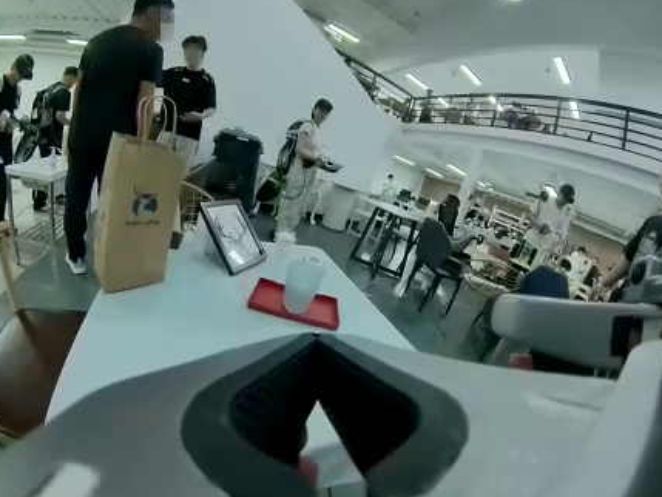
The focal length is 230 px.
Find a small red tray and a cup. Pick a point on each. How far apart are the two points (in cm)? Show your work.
Small red tray: at (267, 297), depth: about 49.2 cm
Cup: at (304, 272), depth: about 47.8 cm
Offset across the image: about 10.2 cm
Depth offset = 49.2 - 47.8 = 1.4 cm
Straight-line distance = sqrt(offset across the image^2 + depth offset^2) = sqrt(10.2^2 + 1.4^2) = 10.3 cm
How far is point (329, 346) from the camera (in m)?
0.093
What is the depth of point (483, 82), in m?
3.981
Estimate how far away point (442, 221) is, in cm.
268.8
